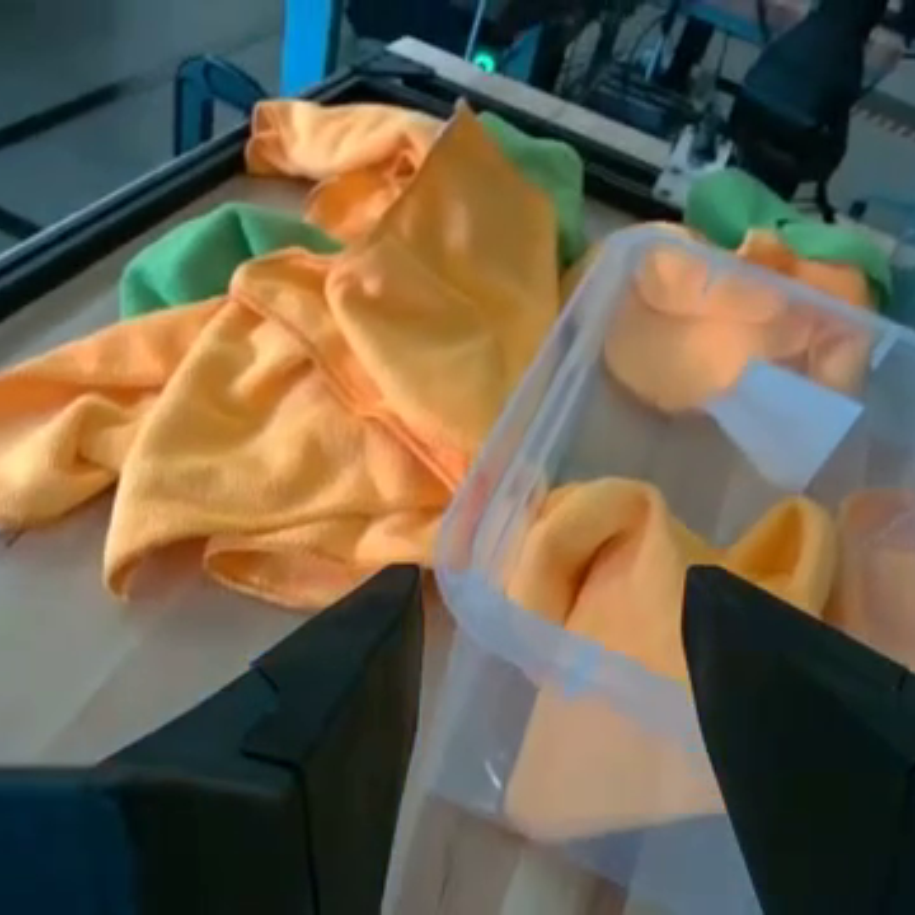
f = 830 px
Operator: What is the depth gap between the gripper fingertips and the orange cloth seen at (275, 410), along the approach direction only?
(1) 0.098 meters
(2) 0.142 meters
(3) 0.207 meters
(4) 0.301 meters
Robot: (4) 0.301 meters
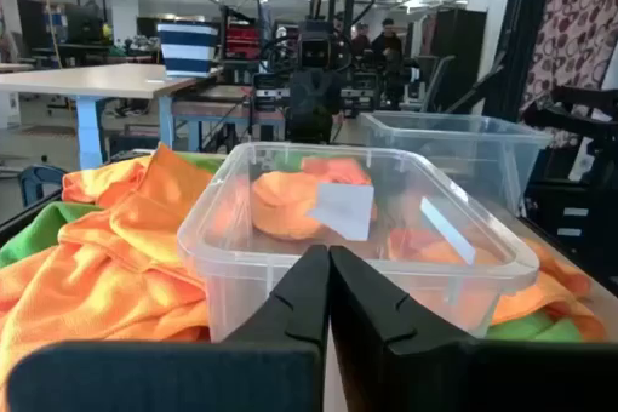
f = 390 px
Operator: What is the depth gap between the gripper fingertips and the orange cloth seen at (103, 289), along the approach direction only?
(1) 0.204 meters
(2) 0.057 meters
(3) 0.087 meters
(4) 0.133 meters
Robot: (1) 0.204 meters
